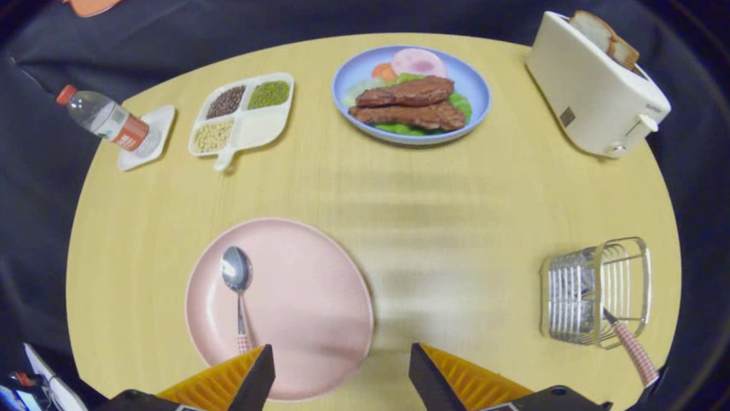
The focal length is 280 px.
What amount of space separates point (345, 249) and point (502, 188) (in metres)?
0.195

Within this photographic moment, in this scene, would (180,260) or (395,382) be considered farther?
(180,260)

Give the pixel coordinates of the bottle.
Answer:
(102, 118)

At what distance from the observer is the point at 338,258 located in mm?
257

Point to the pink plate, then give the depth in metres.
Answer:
(309, 304), 0.250 metres

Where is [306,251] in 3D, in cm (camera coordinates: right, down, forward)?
(-5.8, 5.2, 26.7)

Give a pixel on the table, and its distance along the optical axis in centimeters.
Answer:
(471,202), 28.6 centimeters

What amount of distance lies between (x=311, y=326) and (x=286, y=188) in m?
0.178

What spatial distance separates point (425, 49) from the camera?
0.350m

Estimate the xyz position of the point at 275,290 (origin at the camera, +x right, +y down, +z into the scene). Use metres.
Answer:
(-0.092, 0.099, 0.259)

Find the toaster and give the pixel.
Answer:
(590,95)

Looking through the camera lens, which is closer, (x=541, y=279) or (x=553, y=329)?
(x=553, y=329)

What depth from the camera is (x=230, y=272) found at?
10.26 inches

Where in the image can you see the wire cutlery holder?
[594, 292]

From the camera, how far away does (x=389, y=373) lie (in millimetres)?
222

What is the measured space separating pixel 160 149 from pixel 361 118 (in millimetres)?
325

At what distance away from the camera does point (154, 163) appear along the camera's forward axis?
13.93 inches

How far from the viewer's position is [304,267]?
26.4 cm

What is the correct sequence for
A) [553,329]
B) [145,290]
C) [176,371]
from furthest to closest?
[145,290]
[176,371]
[553,329]

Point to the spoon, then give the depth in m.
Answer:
(237, 270), 0.260 m

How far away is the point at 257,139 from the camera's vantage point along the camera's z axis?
0.328 metres

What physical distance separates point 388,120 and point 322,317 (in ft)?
0.839

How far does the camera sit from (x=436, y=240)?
274mm
